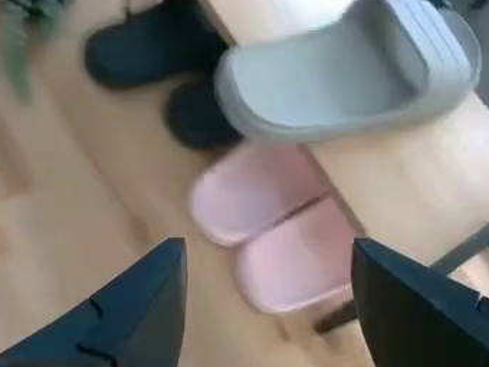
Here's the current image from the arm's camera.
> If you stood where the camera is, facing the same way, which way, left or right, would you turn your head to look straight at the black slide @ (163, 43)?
left
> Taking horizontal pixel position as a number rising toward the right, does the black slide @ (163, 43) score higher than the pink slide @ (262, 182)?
no
